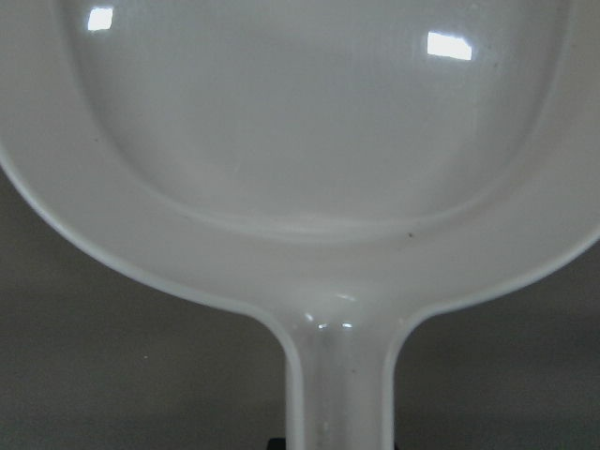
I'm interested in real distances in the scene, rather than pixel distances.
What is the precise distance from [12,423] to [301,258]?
0.562 ft

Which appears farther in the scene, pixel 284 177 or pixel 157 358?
pixel 157 358

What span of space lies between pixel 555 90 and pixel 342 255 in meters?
0.106

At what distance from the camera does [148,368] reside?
0.690ft

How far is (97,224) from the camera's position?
0.438 ft

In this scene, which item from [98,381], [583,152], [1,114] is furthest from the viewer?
[98,381]

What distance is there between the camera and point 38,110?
0.144 metres

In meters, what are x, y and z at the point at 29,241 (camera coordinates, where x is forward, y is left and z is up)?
(0.193, 0.120, -0.006)

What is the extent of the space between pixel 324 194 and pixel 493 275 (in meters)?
0.070

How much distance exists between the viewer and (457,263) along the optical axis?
0.149 metres

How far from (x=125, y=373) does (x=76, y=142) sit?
11.6 cm

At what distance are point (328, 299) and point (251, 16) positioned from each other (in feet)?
0.370

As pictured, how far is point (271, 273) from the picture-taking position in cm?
15.1

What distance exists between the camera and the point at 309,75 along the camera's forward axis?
0.566 ft

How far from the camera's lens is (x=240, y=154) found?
174mm

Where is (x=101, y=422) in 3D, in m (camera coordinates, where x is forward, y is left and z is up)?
(0.214, 0.098, -0.096)

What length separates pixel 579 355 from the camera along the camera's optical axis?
0.234 metres

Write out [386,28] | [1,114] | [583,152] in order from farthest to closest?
[386,28], [583,152], [1,114]

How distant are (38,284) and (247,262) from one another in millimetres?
109

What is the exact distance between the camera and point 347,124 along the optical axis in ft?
0.576

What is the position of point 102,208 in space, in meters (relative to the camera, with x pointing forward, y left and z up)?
(0.142, 0.064, 0.006)

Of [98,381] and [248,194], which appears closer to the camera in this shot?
[248,194]

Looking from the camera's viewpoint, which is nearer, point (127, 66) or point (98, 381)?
point (127, 66)
